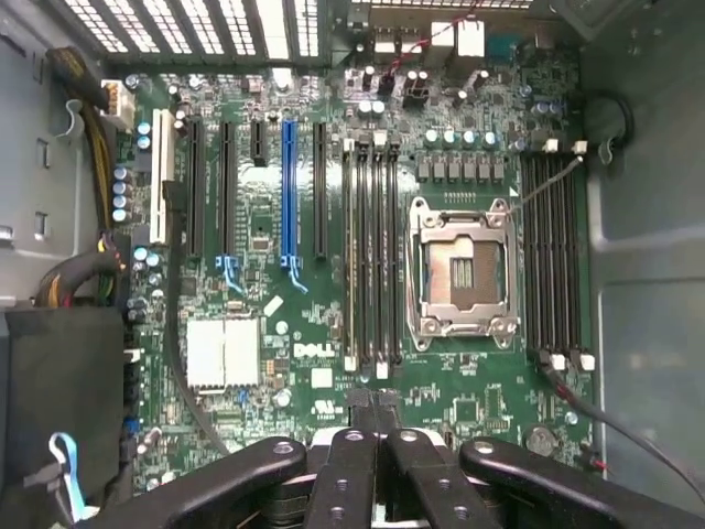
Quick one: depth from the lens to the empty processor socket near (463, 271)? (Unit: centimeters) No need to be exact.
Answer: Approximately 29 centimeters.
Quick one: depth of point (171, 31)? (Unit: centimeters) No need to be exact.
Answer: Approximately 26 centimeters.
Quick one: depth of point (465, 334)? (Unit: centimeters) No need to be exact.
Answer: Approximately 29 centimeters.
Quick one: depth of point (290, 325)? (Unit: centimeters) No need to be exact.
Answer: Approximately 29 centimeters.
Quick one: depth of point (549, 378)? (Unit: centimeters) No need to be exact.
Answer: Approximately 27 centimeters.
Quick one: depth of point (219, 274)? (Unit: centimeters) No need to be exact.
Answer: Approximately 29 centimeters.
